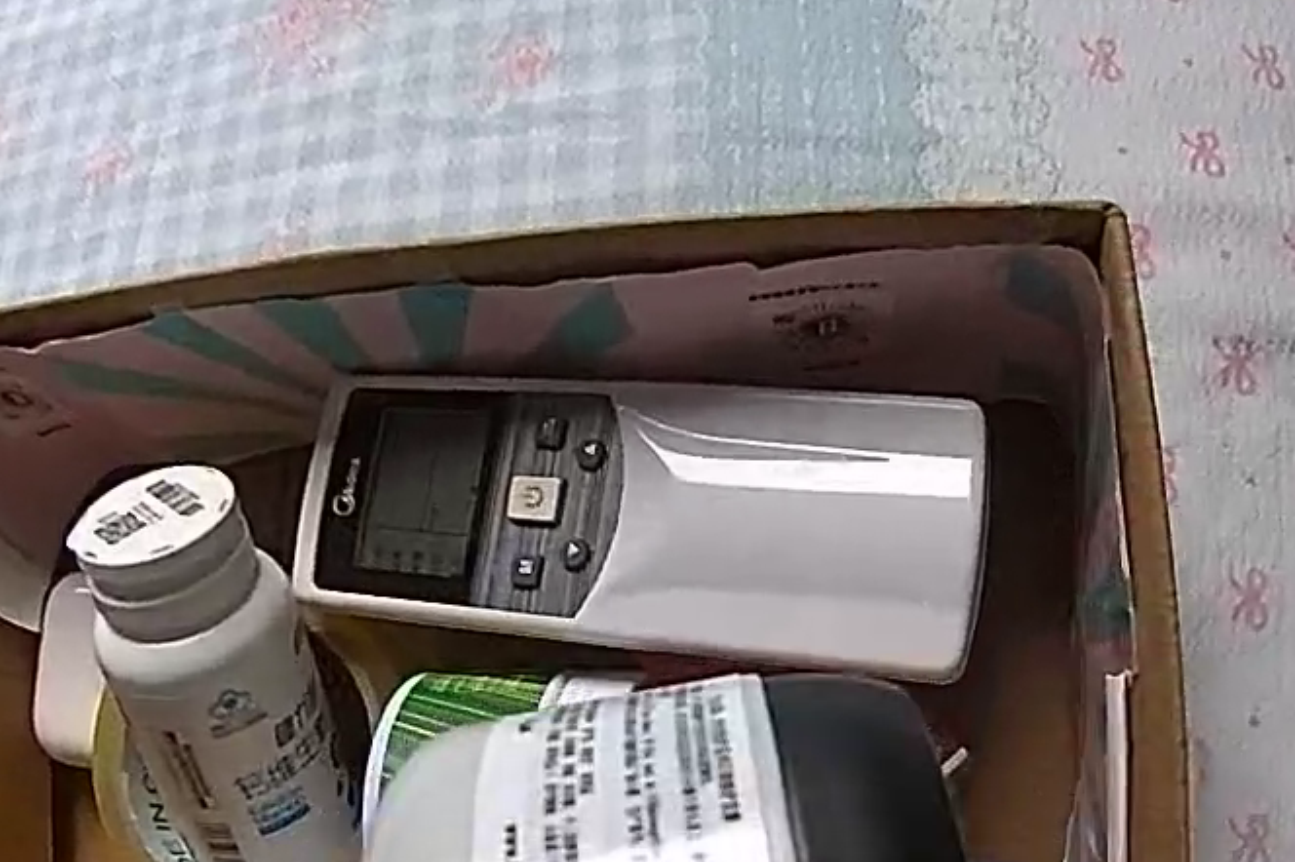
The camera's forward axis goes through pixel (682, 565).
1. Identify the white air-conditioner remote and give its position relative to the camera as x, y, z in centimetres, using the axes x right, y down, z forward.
(0.4, -1.5, 24.8)
